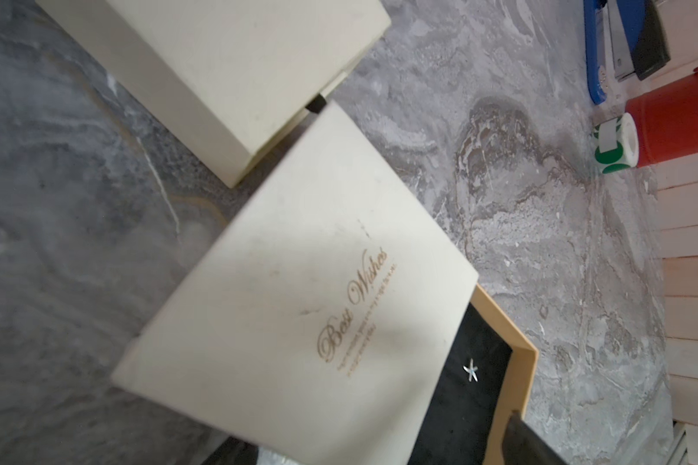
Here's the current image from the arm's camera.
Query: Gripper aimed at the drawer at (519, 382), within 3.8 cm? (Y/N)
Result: N
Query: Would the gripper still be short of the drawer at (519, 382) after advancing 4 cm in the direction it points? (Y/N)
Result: Y
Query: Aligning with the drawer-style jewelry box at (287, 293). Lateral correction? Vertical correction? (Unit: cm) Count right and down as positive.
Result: (-2.6, -4.5)
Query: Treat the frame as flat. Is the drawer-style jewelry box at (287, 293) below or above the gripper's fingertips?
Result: above
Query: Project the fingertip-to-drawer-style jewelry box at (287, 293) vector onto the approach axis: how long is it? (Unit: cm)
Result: 0.6
